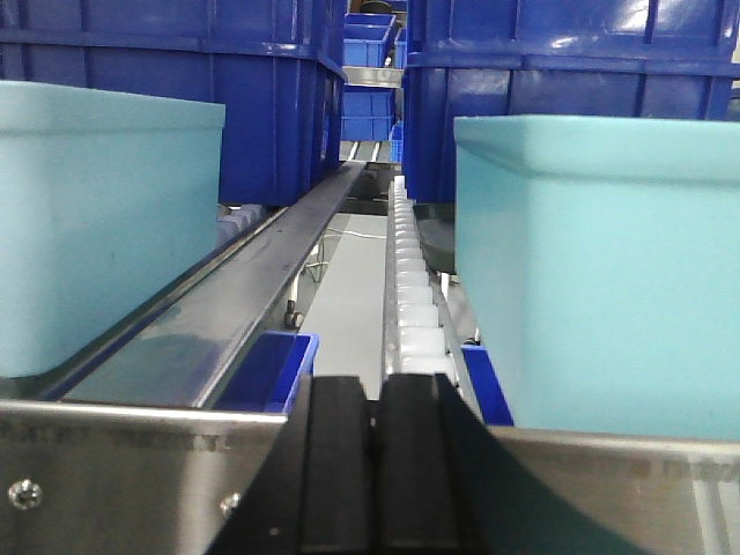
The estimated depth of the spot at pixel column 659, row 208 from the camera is 18.0 cm.
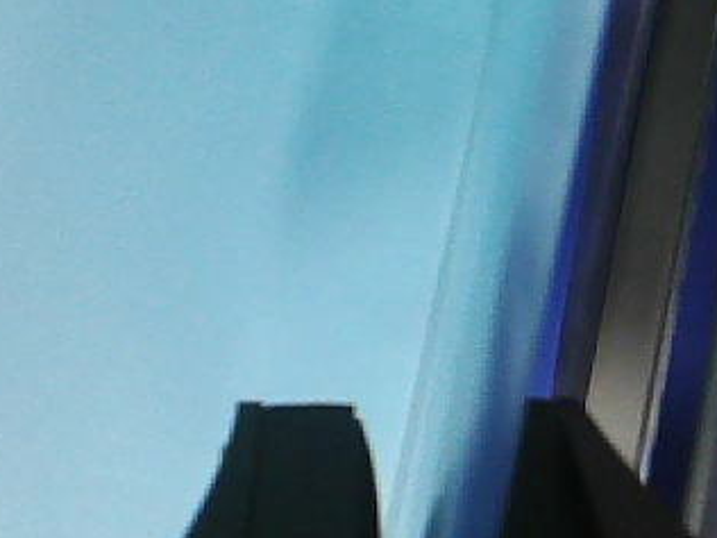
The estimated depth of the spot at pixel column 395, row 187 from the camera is 20.1 cm.
